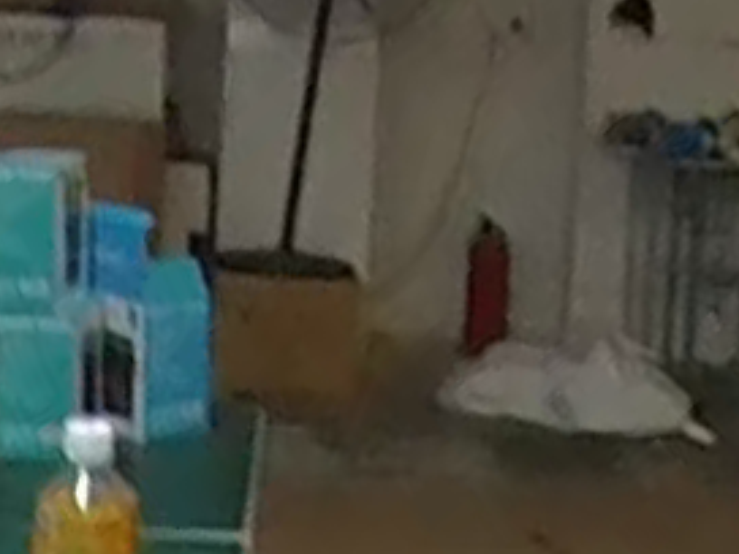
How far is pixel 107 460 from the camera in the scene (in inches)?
43.25

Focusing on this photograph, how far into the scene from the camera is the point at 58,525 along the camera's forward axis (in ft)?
3.56

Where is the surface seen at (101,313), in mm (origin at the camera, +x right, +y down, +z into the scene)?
(-306, 42, 1897)

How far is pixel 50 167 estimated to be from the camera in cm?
174.7

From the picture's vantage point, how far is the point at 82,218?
185.7cm

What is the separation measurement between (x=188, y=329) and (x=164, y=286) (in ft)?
0.18

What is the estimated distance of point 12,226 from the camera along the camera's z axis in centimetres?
173.8

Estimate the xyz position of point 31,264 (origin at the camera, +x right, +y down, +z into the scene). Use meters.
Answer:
(-0.360, -0.013, 1.763)

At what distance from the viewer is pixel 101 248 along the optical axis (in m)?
1.91

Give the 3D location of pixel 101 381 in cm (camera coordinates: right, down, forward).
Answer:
(-30.7, 12.0, 190.5)

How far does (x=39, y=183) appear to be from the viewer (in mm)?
1734

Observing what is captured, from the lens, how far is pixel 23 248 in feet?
5.71

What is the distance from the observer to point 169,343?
74.04 inches
